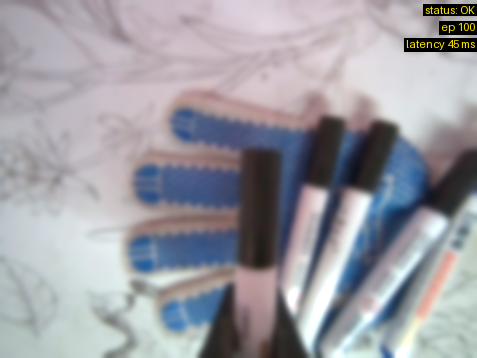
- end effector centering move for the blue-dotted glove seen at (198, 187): left: 3 cm and up: 3 cm
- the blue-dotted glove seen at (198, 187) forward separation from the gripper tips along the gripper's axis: 4 cm
